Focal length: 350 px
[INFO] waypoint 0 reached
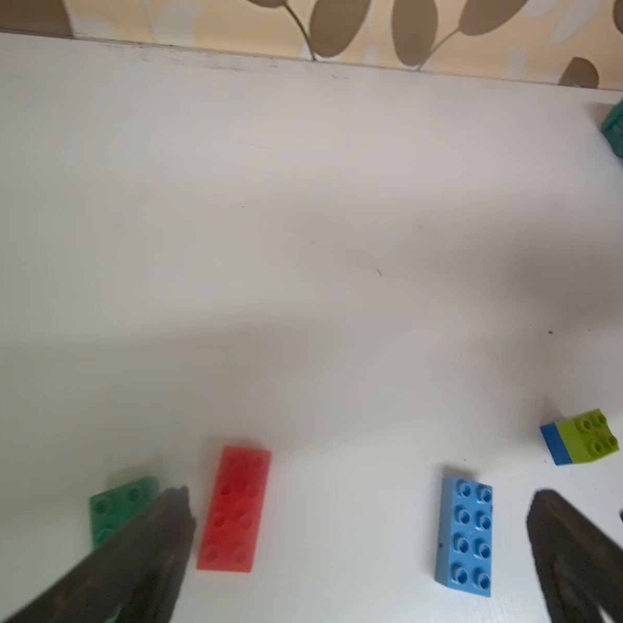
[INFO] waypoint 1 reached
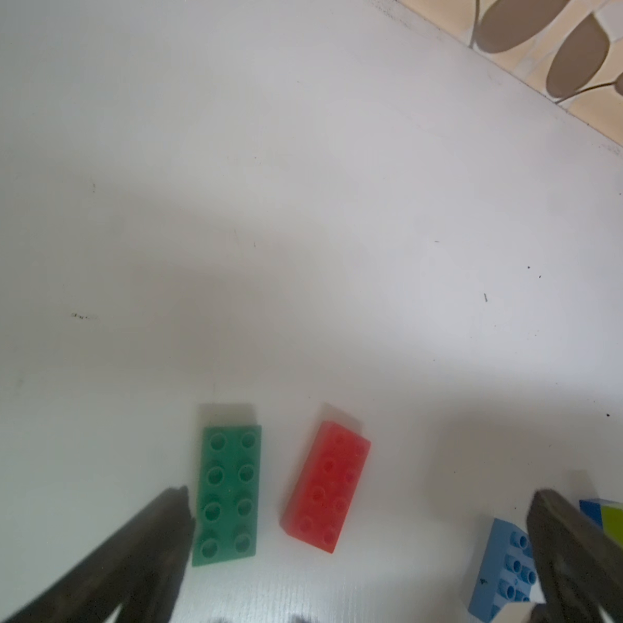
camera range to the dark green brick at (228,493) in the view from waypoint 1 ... 19 cm
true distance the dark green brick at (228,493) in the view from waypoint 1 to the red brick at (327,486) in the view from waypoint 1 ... 6 cm
